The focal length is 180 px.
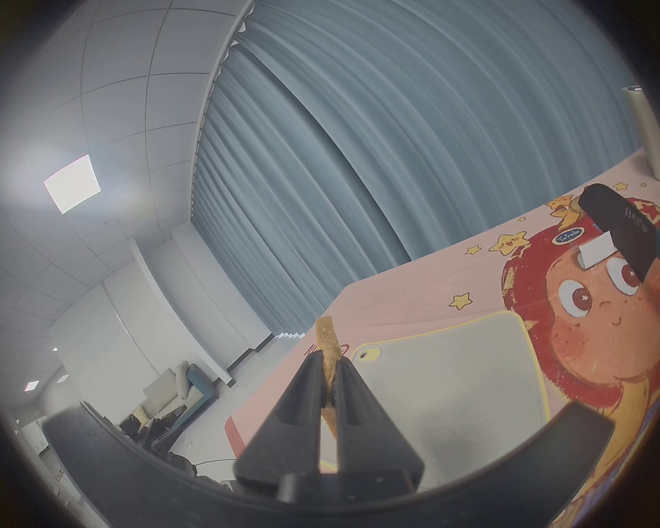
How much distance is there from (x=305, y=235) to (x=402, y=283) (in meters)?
1.083

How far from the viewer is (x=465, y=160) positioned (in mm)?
602

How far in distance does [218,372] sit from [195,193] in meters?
2.831

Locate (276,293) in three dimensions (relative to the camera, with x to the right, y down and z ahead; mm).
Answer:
(-680, 369, 2205)

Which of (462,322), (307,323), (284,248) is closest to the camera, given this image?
(462,322)

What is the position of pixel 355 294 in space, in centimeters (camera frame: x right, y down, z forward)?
(7.9, 9.5, 54.2)

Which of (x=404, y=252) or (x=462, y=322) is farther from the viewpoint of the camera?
(x=404, y=252)

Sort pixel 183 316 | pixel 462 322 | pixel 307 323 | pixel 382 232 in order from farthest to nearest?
pixel 183 316 → pixel 307 323 → pixel 382 232 → pixel 462 322

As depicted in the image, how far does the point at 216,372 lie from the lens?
2.271 meters

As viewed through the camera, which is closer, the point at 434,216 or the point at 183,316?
the point at 434,216

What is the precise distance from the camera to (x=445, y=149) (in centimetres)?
61.9

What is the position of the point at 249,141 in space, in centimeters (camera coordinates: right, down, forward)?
(-66.3, -100.3, 120.9)

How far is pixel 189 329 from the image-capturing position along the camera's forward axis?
2369 mm

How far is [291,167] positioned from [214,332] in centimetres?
314.3

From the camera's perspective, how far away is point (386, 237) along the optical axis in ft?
3.274

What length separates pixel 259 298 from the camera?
2.665 meters

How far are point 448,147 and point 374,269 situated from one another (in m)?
0.813

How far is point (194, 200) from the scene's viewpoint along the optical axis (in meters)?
2.393

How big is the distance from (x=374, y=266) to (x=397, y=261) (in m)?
0.173

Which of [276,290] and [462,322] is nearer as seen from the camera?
[462,322]

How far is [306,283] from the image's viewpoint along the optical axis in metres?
1.728

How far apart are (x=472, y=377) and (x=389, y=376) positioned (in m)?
0.104

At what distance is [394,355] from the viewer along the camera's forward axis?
0.763 ft
